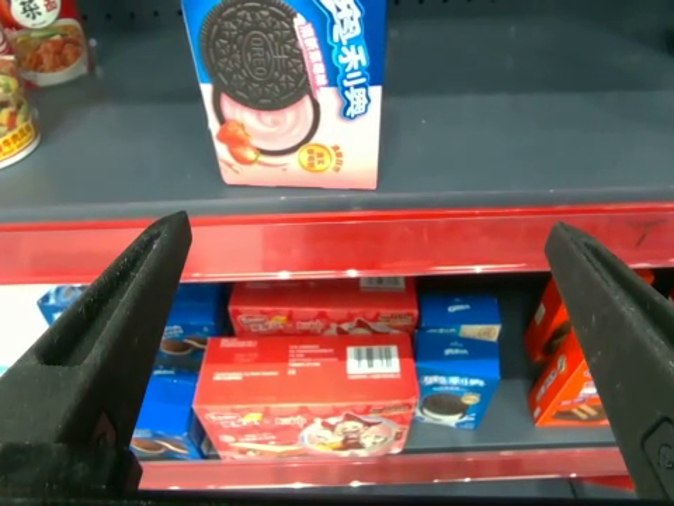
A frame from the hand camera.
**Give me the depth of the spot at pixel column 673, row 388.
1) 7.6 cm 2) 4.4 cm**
1)

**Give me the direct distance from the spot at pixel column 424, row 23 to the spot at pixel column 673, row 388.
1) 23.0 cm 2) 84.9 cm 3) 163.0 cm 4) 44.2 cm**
4)

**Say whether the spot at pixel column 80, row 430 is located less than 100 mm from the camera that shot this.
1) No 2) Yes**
2)

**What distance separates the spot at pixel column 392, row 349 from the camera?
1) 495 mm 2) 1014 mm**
1)

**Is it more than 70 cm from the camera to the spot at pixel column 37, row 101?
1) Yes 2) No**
2)

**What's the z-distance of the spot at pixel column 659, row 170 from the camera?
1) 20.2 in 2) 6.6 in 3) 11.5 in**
3)

